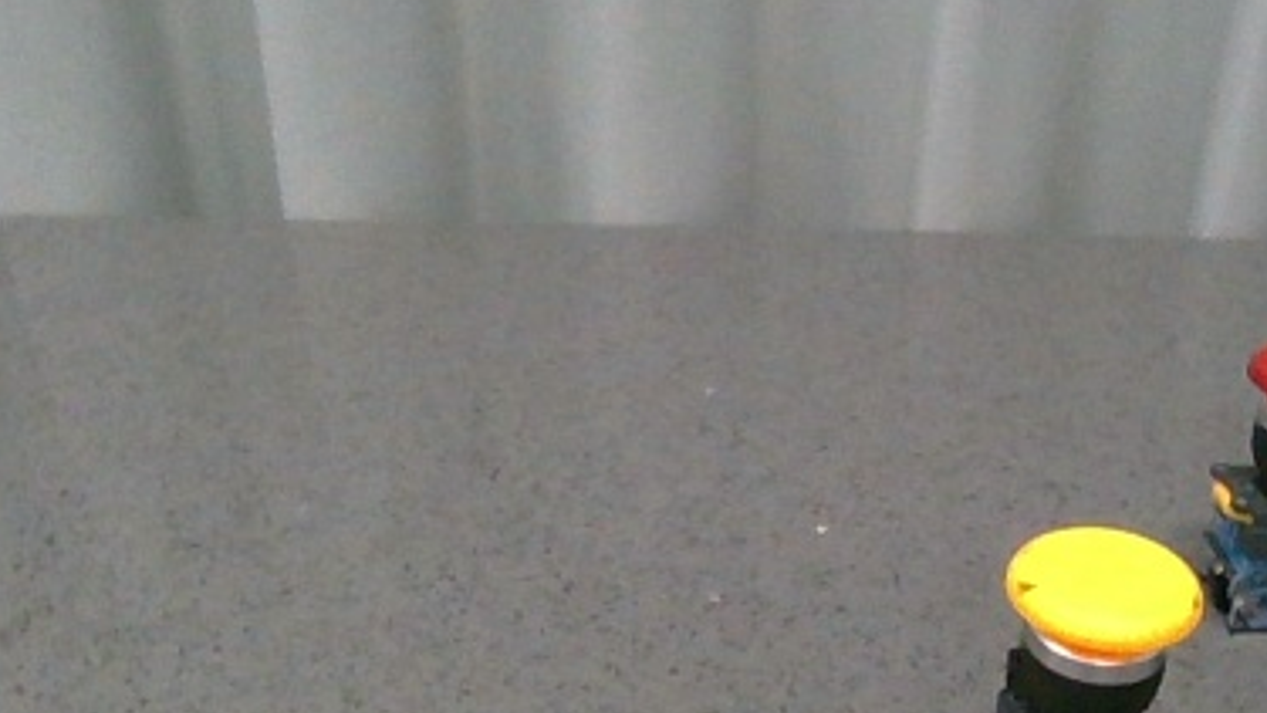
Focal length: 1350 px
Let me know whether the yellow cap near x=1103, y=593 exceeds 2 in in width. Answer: No
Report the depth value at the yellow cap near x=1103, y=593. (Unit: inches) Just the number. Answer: 10.5
